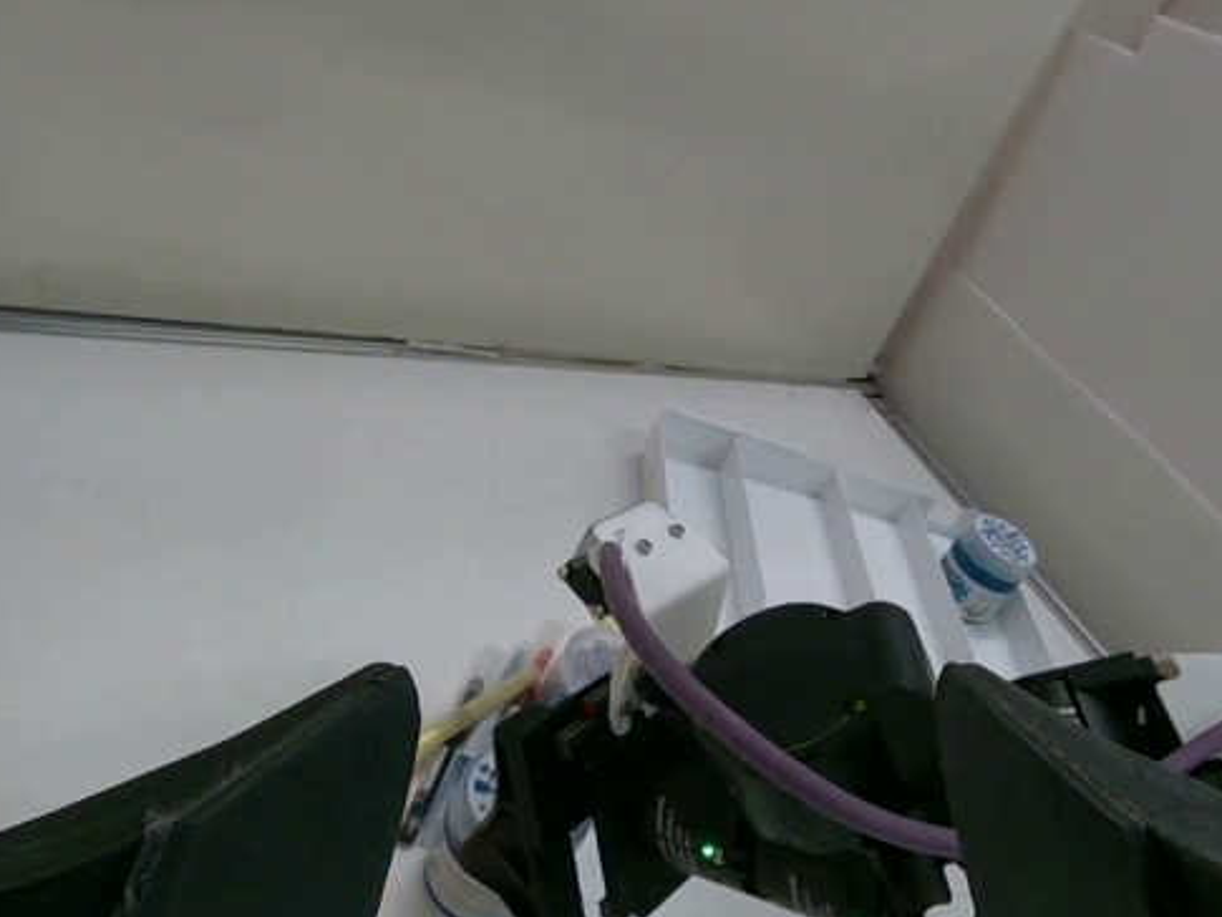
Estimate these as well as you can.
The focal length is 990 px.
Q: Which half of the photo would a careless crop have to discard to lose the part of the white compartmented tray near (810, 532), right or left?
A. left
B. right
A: B.
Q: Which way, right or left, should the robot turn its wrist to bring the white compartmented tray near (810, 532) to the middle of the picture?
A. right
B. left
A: A.
